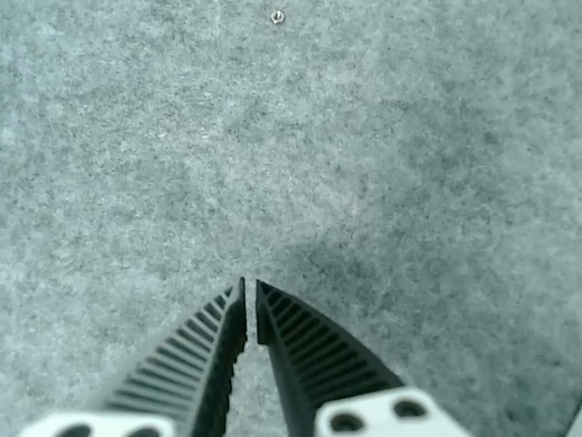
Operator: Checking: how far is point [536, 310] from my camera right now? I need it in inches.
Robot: 6.6 inches
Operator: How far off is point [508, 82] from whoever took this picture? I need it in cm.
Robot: 17.4 centimeters
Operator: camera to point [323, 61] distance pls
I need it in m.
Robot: 0.171 meters
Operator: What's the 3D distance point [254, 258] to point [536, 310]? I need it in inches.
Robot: 4.6 inches
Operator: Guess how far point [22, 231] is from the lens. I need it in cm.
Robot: 16.0 centimeters
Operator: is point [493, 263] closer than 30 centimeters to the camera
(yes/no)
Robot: yes
